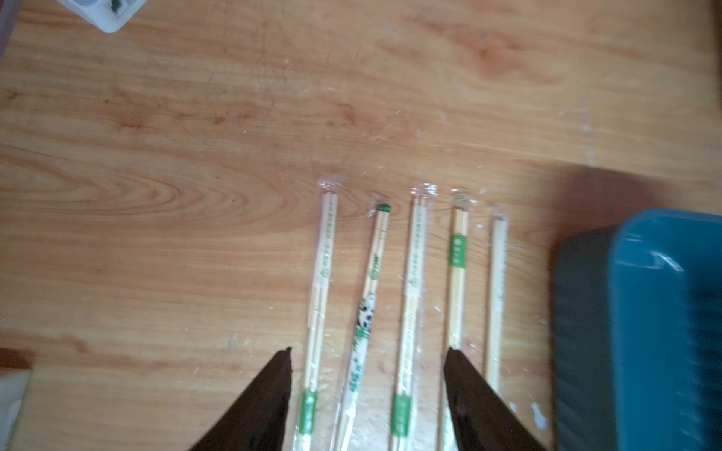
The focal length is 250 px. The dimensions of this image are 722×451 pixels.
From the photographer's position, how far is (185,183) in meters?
0.211

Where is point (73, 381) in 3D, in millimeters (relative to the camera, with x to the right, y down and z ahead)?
(-212, 111, 183)

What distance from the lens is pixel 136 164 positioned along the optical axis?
0.688 feet

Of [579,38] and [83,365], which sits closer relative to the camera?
[83,365]

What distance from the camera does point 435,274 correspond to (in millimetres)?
221

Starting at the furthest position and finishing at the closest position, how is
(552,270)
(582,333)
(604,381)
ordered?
1. (552,270)
2. (582,333)
3. (604,381)

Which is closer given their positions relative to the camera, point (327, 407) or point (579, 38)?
point (327, 407)

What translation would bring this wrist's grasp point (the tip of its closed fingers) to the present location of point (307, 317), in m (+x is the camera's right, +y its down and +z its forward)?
(-0.046, 0.025, 0.110)

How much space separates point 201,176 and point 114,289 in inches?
4.09

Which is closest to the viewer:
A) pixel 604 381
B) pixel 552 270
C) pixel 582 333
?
pixel 604 381

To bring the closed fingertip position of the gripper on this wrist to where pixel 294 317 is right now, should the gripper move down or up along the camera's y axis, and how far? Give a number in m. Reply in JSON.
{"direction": "down", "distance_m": 0.024}

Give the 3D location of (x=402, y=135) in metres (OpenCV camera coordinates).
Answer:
(0.036, -0.073, 0.236)

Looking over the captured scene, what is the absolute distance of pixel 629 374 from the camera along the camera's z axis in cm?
22.1

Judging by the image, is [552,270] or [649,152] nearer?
[552,270]

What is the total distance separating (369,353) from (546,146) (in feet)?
0.815

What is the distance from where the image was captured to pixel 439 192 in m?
0.232

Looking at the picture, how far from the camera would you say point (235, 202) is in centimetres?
21.3

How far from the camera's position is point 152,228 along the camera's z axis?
20.3 cm

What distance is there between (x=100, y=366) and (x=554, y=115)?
441mm

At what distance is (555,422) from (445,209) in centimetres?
19.1

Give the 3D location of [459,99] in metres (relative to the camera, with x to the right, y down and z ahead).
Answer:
(0.094, -0.110, 0.248)

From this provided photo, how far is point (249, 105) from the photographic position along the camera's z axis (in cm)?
22.6

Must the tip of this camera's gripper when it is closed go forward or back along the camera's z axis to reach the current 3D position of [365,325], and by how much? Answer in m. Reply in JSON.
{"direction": "forward", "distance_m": 0.111}

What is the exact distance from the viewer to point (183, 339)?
0.637 ft

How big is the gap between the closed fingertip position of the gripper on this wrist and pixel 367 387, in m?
0.130

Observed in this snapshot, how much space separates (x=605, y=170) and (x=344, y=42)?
28.5cm

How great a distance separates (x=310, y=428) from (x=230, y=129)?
0.238 meters
